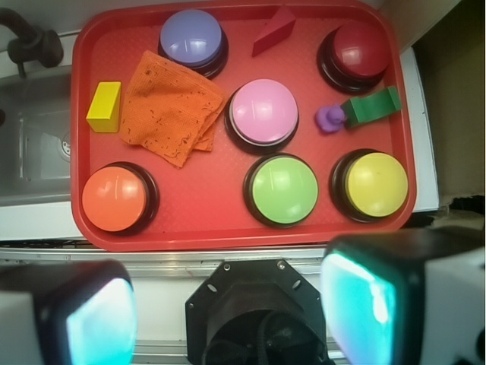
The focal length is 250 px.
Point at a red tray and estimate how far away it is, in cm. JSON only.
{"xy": [189, 224], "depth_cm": 29.8}
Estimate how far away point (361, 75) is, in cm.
28.0
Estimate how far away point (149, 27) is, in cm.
31.7
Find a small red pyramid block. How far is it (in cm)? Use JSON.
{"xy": [274, 31], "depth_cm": 28.7}
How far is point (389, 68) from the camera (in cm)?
30.1
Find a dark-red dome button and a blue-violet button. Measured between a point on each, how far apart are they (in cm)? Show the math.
Dark-red dome button: pixel (358, 50), depth ≈ 27.7 cm
Blue-violet button: pixel (192, 40), depth ≈ 27.9 cm
Gap across the image ≈ 19.2 cm
Depth gap = 27.9 − 27.7 = 0.2 cm
Total distance = √(gap across the image² + depth gap²) = √(19.2² + 0.2²) = 19.2 cm
